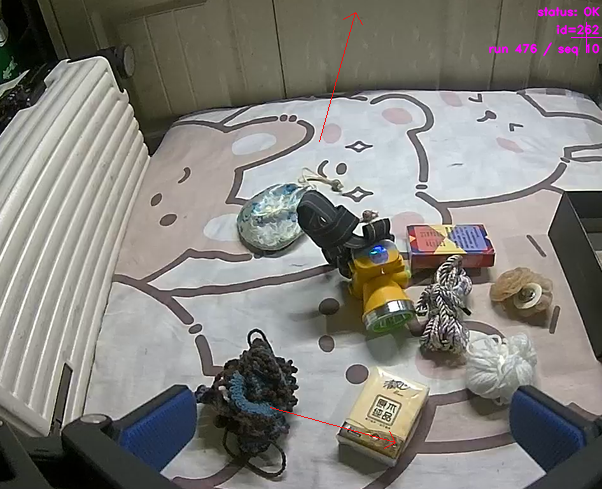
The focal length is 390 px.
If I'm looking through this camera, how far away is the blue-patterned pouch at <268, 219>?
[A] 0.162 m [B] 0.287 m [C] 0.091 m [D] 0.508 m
D

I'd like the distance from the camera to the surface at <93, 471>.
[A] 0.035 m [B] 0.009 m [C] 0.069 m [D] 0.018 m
C

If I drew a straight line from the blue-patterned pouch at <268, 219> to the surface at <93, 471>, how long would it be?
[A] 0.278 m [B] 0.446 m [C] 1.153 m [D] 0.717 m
B

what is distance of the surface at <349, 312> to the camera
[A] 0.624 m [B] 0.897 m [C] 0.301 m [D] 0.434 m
D

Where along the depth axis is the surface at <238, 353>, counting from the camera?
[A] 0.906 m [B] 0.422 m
B

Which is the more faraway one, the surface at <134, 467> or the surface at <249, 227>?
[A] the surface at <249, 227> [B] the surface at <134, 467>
A

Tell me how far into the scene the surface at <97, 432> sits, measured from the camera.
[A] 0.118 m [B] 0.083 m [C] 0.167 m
B

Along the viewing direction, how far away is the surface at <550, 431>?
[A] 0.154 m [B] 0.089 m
B

